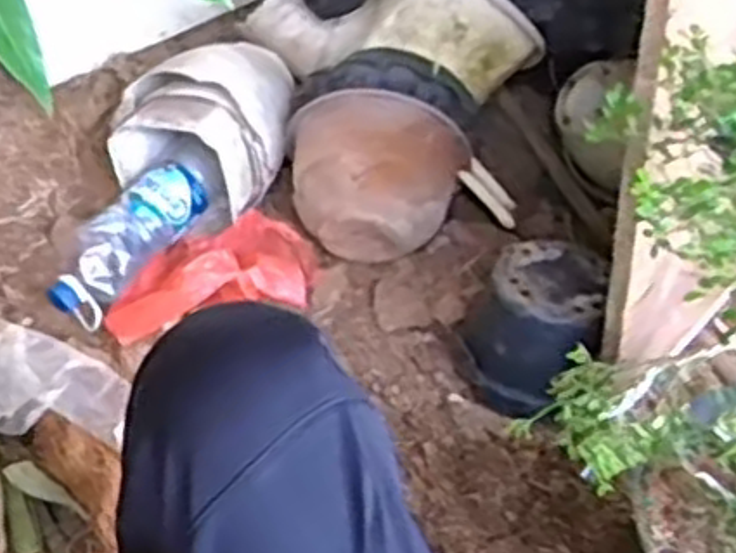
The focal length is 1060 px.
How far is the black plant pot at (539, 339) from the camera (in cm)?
111.4
